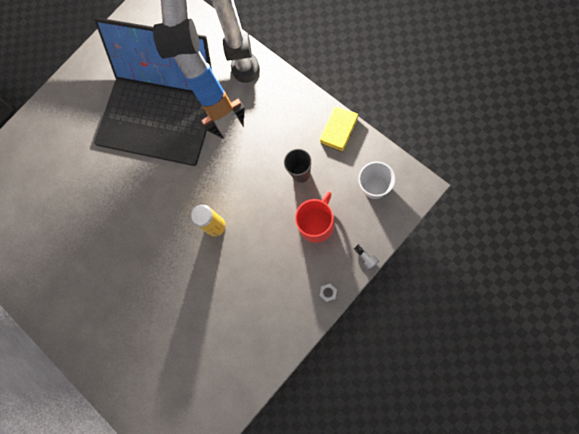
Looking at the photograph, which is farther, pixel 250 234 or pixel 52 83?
pixel 52 83

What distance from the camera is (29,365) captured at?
1135mm

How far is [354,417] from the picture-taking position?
168.0cm

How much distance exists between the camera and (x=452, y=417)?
1645mm

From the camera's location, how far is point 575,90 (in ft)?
6.031

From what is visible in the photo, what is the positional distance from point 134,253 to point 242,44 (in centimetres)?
60.0

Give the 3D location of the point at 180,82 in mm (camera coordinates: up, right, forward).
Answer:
(366, -295, 1309)

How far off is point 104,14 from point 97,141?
1.125m

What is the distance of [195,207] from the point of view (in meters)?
1.127

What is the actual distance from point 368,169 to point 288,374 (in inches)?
20.86

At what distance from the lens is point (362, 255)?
1165 mm

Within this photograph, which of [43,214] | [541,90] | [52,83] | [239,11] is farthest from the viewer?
[239,11]

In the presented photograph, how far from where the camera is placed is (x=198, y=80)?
89.7 centimetres

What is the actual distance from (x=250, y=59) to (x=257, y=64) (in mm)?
27

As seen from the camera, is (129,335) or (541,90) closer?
(129,335)

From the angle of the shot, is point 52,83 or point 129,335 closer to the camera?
point 129,335

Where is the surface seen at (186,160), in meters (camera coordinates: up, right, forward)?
(0.151, -0.275, 1.289)

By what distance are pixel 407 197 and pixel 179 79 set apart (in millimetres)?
682

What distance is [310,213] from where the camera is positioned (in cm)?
122.6

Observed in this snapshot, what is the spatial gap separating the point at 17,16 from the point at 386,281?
2.022 m

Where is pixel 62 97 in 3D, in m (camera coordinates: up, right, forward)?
(0.344, -0.652, 1.389)

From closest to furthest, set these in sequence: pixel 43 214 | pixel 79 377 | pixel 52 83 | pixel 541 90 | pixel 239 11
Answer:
pixel 79 377, pixel 43 214, pixel 52 83, pixel 541 90, pixel 239 11

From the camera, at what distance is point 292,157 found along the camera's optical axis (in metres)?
1.197
